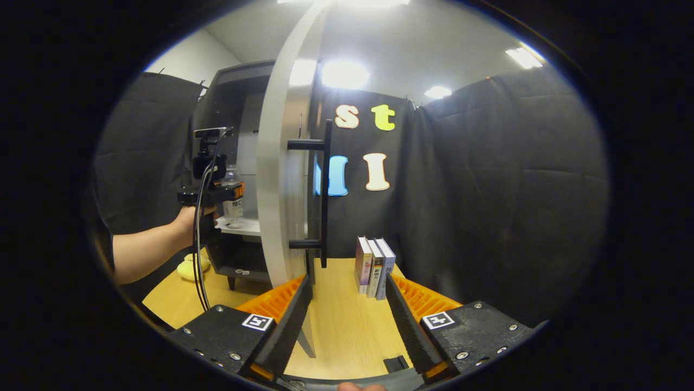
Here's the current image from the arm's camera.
measured depth of pixel <454, 248> (millimeters): 750
camera depth of pixel <267, 248> (millimeters): 112
pixel <458, 219> to pixel <454, 248> straight line (millimeters): 180
greater camera distance (pixel <373, 113>, pixel <230, 234>): pixel <373, 113>
depth at pixel <422, 275> (millimeters): 883
pixel <396, 108> depth (millimeters): 1116
